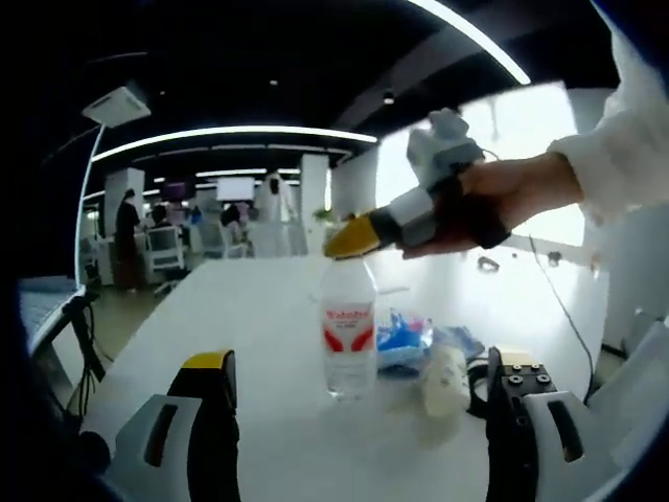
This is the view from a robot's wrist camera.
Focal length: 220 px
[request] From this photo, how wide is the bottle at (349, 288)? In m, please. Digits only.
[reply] 0.044
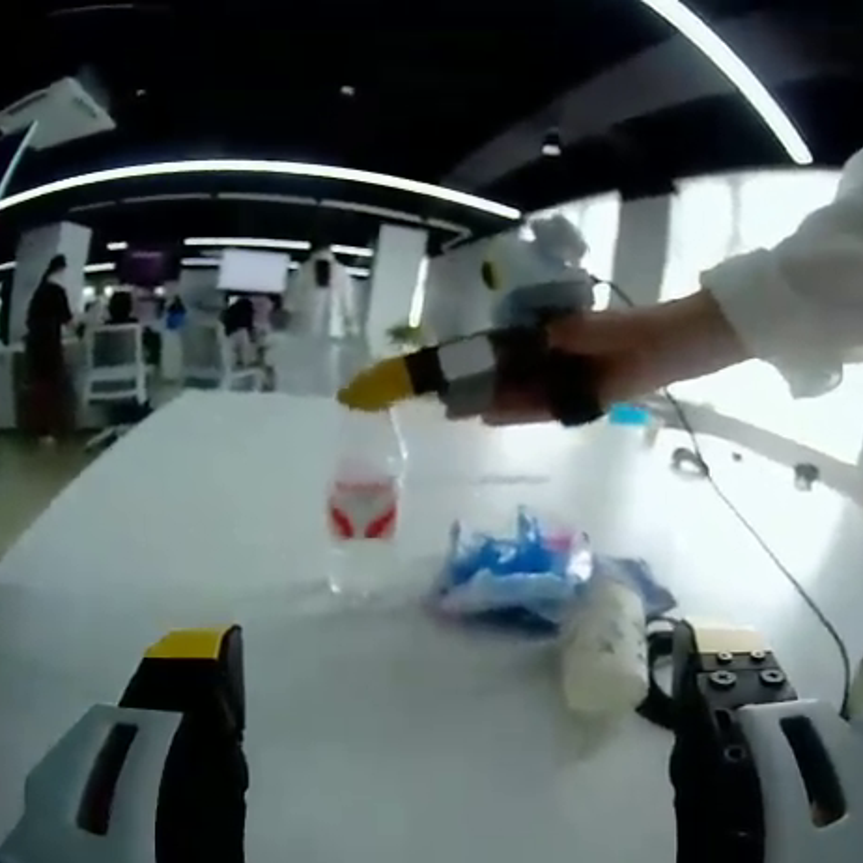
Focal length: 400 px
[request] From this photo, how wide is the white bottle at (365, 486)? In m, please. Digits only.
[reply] 0.048
